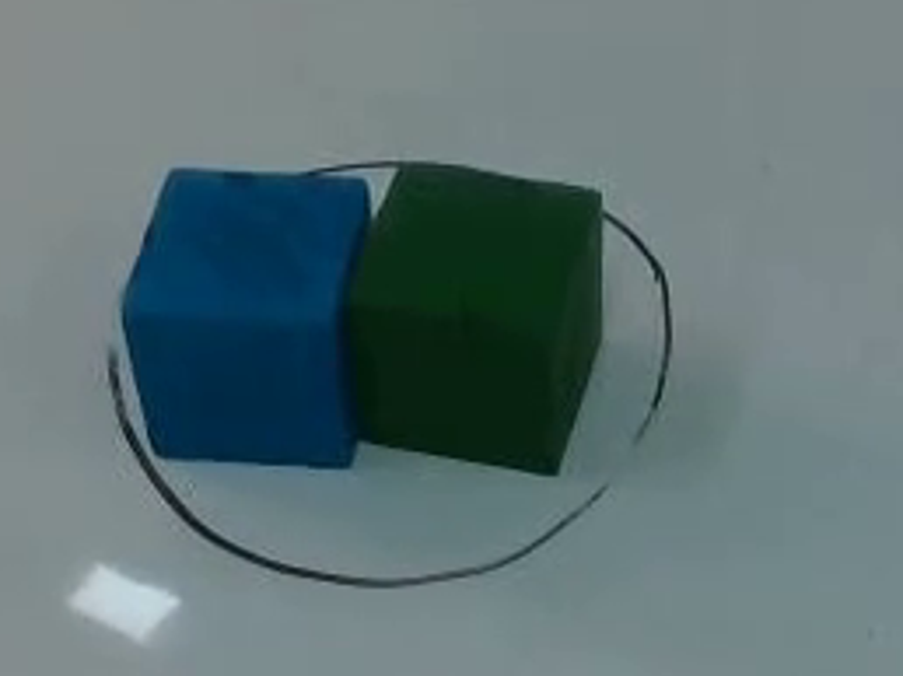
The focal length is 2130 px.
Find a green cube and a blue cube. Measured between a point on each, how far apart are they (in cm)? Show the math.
Green cube: pixel (470, 313), depth ≈ 46.4 cm
Blue cube: pixel (232, 306), depth ≈ 47.0 cm
Offset in the image plane ≈ 5.3 cm
Depth offset = 47.0 - 46.4 = 0.6 cm
Distance = √(offset in the image plane² + depth offset²) = √(5.3² + 0.6²) = 5.3 cm
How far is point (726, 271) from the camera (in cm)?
54.3
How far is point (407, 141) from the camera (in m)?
0.584
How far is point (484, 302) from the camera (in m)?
0.466
